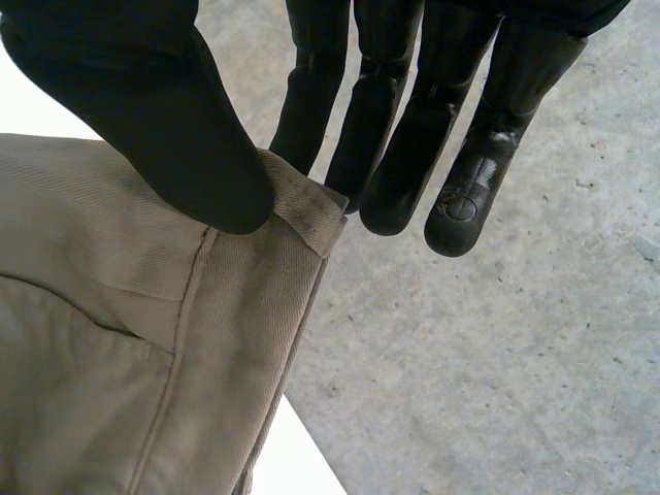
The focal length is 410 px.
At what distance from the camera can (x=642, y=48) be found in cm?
58.1

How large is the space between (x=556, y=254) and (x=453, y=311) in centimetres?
17.0

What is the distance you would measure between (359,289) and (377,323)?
0.062 metres

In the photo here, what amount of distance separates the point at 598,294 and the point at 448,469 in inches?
13.31

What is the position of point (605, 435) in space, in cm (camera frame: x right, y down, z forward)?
(38.6, 26.5, 55.5)

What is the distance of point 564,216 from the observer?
0.591 meters

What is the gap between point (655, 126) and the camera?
22.39 inches

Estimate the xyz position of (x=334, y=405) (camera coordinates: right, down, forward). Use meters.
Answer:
(0.014, 0.263, 0.660)

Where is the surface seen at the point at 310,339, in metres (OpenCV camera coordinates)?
(-0.026, 0.159, 0.678)

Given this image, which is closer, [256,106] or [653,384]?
[653,384]

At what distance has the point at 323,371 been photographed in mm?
670

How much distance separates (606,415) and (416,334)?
0.277m

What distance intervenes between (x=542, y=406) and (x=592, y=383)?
7.5 cm

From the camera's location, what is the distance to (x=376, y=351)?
0.648 metres

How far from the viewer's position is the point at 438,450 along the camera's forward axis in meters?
0.612

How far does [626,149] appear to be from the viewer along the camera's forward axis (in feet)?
1.890

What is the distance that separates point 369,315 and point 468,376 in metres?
0.174

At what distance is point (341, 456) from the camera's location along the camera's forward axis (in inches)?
25.59

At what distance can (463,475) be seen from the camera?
60.0cm
